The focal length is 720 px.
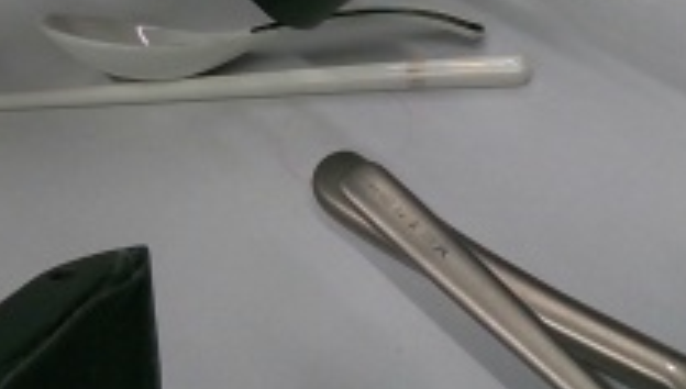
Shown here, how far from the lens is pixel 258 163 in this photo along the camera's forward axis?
208 millimetres

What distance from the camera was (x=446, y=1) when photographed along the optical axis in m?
0.234

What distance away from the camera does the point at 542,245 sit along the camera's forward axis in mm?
169

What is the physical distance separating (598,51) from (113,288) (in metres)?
0.168

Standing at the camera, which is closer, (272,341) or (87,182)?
(272,341)

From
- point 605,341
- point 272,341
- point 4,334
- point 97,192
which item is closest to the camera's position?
point 4,334

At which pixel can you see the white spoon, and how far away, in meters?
(123, 47), 0.243 meters

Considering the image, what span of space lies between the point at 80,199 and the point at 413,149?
0.319ft

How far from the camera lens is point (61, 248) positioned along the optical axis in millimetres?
205

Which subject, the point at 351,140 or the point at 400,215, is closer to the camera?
the point at 400,215

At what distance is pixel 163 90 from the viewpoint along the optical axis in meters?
0.238

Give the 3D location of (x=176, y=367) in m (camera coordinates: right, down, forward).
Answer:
(-0.038, 0.041, 0.172)

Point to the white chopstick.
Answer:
(222, 80)

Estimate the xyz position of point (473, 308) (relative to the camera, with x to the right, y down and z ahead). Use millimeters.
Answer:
(30, 26, 159)

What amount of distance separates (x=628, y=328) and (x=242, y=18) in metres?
0.168

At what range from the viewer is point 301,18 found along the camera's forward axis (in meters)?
0.190

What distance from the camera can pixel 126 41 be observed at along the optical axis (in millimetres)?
245

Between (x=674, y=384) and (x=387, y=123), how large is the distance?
0.106 m

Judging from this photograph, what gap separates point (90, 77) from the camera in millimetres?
252
